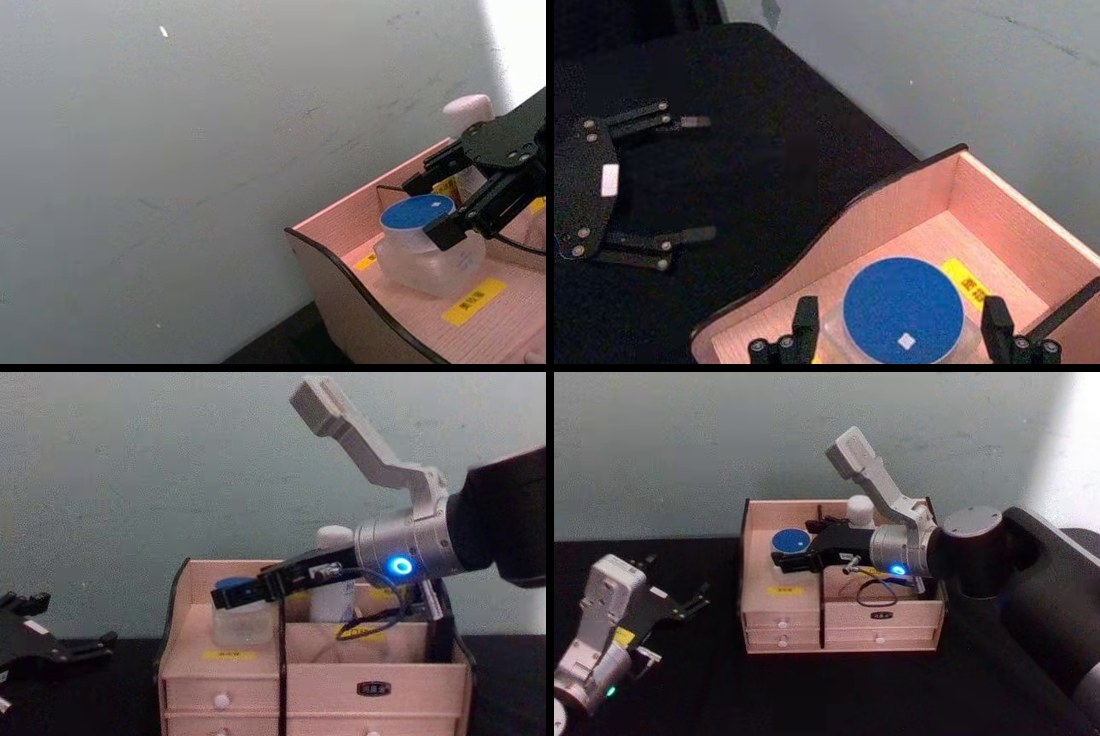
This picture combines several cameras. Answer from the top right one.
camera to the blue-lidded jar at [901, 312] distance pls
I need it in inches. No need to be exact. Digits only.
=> 7
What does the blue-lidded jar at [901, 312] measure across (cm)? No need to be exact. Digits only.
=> 5
